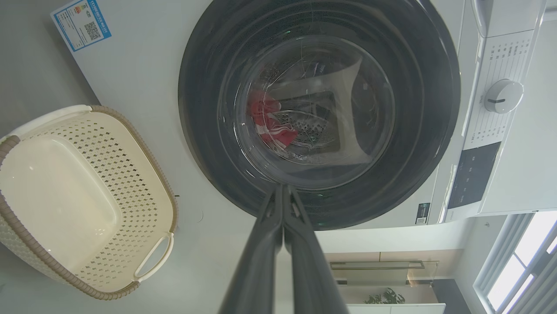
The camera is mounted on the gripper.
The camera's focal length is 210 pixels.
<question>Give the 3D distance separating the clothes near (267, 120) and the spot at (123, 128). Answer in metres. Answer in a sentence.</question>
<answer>The distance is about 0.264 m.</answer>
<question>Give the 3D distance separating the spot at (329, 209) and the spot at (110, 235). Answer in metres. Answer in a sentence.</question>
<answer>The distance is about 0.446 m.</answer>
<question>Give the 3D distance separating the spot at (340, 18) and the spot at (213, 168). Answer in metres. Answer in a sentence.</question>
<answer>The distance is about 0.331 m.</answer>
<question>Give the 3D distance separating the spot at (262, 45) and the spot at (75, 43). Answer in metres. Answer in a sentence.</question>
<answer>The distance is about 0.341 m.</answer>
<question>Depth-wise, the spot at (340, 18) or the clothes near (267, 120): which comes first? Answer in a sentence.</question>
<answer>The spot at (340, 18) is the nearer one.</answer>
